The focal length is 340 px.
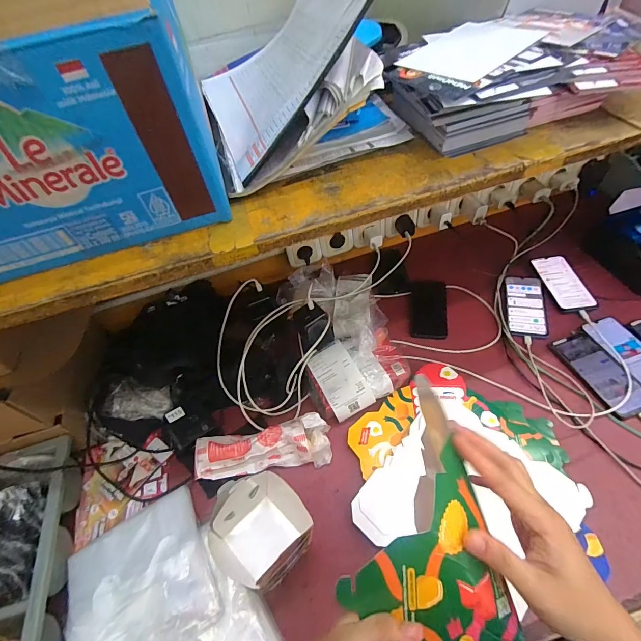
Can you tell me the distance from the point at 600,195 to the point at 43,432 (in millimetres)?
1359

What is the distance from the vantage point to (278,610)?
0.49 m

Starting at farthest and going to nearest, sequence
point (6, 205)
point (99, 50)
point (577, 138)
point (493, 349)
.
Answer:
point (493, 349)
point (577, 138)
point (6, 205)
point (99, 50)

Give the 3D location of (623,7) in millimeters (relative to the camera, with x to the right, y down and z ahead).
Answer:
(485, -502, 581)

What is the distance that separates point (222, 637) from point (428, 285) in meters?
0.76

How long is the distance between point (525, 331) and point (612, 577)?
41.6cm

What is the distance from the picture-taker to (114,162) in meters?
0.30

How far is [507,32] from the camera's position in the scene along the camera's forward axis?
431 mm

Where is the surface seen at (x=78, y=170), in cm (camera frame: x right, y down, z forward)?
(-21.1, -13.1, 29.6)

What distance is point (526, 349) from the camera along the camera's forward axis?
709mm

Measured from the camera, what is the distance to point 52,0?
230 mm

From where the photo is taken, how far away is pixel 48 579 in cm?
47.7

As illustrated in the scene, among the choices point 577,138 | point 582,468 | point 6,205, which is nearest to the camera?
point 6,205

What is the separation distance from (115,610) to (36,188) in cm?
55.1

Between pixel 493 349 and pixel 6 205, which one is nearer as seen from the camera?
pixel 6 205

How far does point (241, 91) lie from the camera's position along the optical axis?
1.670 ft

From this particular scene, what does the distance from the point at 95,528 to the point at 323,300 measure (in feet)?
1.95

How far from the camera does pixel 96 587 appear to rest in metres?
0.50

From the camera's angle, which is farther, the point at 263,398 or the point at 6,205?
the point at 263,398

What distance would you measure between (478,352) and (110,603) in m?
0.76

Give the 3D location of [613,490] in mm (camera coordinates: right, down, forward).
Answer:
(447, 261, 537)

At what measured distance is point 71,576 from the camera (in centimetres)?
52.5

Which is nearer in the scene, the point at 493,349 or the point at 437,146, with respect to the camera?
the point at 437,146
